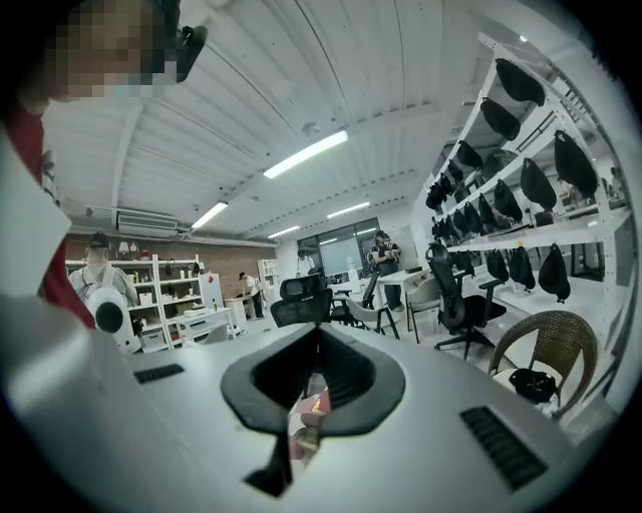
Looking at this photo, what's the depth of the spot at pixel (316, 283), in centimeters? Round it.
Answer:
Approximately 118 cm.
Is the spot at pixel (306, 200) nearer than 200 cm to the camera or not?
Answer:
No.
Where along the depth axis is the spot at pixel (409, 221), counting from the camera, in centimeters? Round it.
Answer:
Approximately 416 cm.
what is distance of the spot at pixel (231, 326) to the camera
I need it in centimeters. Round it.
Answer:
Approximately 216 cm.
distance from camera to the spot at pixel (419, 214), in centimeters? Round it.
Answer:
Approximately 401 cm.
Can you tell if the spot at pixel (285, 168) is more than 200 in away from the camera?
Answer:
No.
